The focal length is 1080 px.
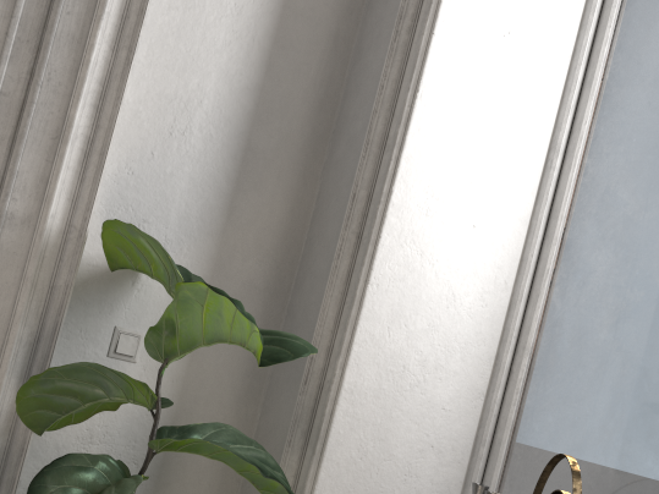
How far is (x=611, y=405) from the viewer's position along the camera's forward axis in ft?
8.50

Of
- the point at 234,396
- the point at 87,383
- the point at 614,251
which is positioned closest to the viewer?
the point at 87,383

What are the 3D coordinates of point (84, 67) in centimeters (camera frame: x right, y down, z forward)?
(-59, -43, 267)

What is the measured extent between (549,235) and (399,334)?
51 cm

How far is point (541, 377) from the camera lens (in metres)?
2.82

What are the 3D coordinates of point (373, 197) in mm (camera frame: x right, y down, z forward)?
(112, -125, 2763)

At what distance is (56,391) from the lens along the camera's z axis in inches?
98.7

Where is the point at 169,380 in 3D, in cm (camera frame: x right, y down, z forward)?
(-42, 35, 282)

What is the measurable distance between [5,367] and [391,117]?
114 centimetres

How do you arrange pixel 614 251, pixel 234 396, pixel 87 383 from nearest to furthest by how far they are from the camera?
pixel 87 383
pixel 614 251
pixel 234 396

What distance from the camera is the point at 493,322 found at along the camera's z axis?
2.90 meters

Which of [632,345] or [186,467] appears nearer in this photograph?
[632,345]

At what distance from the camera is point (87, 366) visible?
8.06ft

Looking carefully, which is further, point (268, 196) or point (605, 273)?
point (268, 196)

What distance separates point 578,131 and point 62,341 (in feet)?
4.78

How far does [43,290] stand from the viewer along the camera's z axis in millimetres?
2637

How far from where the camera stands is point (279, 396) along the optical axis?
2897 mm

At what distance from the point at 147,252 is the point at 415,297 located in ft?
2.26

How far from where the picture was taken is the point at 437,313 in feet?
9.20

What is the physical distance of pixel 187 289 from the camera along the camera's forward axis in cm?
228

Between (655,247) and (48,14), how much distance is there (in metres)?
1.58

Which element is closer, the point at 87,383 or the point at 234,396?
the point at 87,383

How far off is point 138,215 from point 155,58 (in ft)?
1.31
